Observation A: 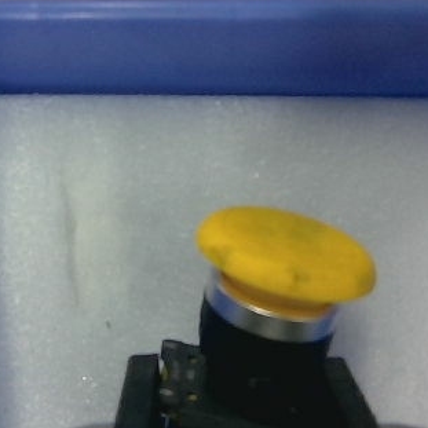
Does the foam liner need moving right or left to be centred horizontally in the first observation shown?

right

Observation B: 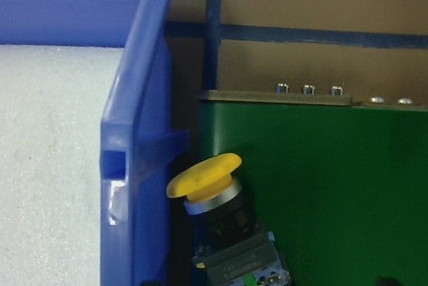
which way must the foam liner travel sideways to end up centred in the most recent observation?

right

